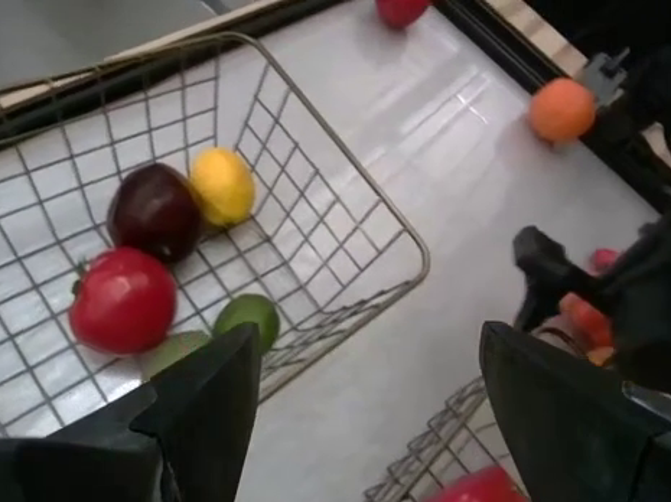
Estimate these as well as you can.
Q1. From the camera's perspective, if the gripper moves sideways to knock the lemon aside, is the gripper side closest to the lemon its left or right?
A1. Left

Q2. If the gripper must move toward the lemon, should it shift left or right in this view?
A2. Left

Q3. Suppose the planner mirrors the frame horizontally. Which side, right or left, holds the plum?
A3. Right

